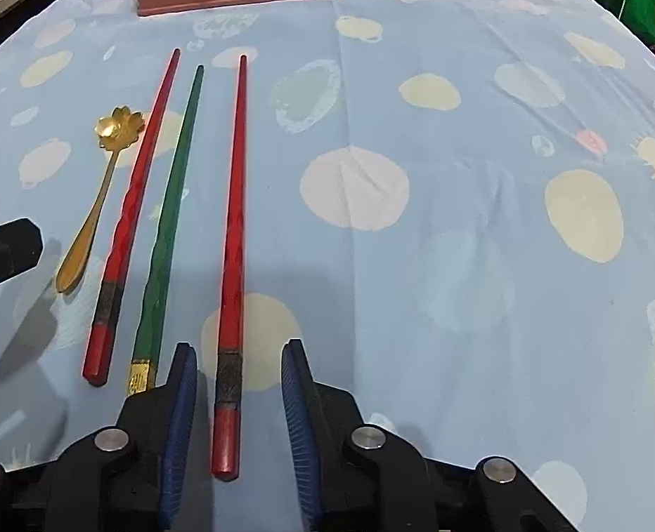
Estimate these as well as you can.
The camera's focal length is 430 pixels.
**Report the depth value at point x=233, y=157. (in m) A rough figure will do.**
Around 0.19 m.

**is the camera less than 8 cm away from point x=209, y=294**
no

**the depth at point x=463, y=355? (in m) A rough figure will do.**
0.13 m or so.

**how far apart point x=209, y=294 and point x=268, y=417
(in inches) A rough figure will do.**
About 2 in, straight-line.

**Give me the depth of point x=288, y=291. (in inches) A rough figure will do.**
Estimated at 6 in.

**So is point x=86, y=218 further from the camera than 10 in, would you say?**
no

